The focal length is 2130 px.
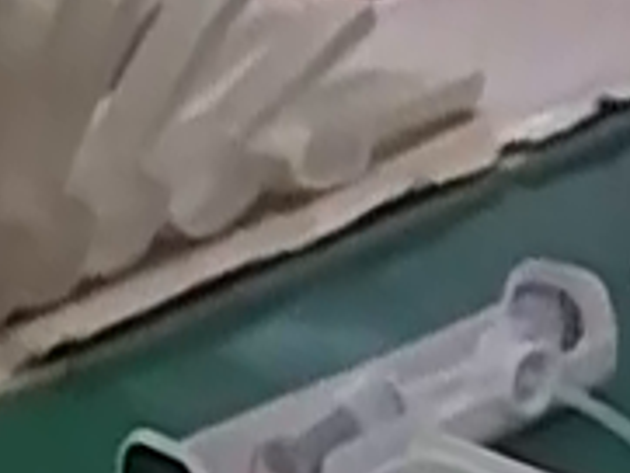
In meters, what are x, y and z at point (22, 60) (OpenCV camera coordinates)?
(-0.142, -0.086, 1.062)

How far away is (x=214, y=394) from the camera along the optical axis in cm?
116.0

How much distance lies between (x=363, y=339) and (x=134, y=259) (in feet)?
0.45

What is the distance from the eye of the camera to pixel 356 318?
1.12 m

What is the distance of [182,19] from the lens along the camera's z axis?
116.1cm

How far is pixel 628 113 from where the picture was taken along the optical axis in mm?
1276

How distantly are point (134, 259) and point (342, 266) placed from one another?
0.345ft

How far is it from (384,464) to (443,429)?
29 mm

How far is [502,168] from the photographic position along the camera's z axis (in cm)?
119.5

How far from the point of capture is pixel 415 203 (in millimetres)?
1131

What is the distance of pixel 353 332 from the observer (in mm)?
1135

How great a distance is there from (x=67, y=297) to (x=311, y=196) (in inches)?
6.15

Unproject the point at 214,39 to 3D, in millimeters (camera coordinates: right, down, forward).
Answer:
(-55, -109, 1193)

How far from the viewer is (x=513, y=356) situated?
83.2cm

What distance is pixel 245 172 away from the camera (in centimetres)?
116.6

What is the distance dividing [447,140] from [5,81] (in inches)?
10.37

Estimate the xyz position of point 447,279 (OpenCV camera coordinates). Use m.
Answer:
(0.071, 0.023, 1.148)
